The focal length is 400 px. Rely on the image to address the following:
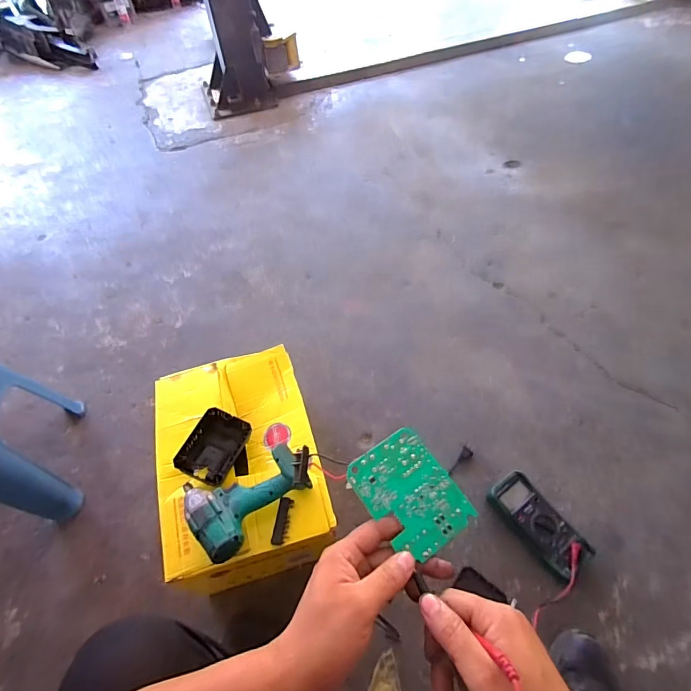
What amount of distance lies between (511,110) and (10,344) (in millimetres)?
2355

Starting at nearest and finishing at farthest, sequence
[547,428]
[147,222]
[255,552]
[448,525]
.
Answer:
1. [448,525]
2. [255,552]
3. [547,428]
4. [147,222]

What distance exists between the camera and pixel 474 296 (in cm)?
120.8

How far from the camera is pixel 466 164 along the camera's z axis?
5.328 feet

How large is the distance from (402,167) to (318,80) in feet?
3.081

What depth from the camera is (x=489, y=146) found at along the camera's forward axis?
1684 mm

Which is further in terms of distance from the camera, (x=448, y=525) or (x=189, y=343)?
(x=189, y=343)

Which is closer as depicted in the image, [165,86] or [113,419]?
[113,419]

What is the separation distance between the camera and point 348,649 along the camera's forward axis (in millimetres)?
285

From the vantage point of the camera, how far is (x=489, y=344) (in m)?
1.089

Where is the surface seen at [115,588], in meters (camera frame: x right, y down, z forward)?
(-0.473, 0.499, 0.821)

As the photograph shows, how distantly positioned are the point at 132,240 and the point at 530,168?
5.123 ft

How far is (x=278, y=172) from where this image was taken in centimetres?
167.3

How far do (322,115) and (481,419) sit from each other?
5.635 feet

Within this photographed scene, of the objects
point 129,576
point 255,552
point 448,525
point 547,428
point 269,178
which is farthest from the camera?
point 269,178

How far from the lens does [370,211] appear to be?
1481 millimetres

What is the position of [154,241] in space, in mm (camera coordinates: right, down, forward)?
(-696, -381, 1430)

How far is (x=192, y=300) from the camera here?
4.110 feet

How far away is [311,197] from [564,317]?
100.1 cm

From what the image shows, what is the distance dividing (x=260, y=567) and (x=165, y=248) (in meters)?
1.109

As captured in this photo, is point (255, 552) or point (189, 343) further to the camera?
point (189, 343)

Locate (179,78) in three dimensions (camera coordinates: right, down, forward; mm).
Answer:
(-978, -1581, 2307)

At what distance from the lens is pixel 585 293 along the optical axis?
3.891ft
